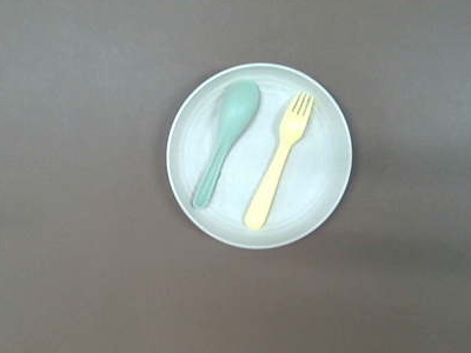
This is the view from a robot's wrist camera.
i wonder if the plate at column 318, row 167 is wider than 10 cm
Return a boolean.
=> True
Looking at this photo, what's the depth of the plate at column 318, row 167?
=> 51.2 cm
What is the distance between the camera and the fork?
=> 48.9 cm
